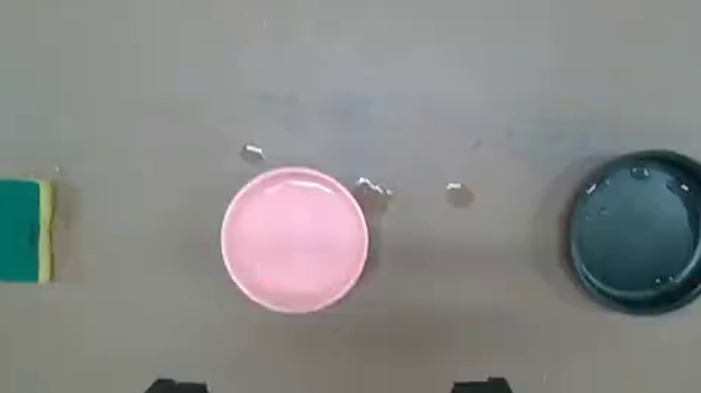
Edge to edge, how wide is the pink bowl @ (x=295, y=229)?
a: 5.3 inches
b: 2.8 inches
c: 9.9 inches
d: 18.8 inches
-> a
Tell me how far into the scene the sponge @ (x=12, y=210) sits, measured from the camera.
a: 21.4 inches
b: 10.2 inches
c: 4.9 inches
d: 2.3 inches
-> a
